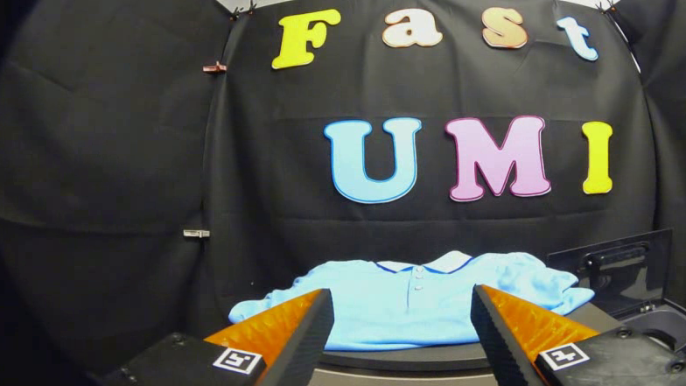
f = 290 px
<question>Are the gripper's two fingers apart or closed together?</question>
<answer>The gripper's fingers are apart.</answer>
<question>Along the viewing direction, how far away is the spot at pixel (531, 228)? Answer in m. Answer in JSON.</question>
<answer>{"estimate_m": 0.795}</answer>
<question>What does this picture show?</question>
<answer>A gripper with two orange and black fingers is in front of a light blue collared shirt laid on a surface, with colourful letters on a black cloth backdrop.</answer>
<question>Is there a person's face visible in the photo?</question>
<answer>No, there is no face visible in the photo.</answer>
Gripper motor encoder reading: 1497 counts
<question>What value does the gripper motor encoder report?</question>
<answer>1497 counts</answer>
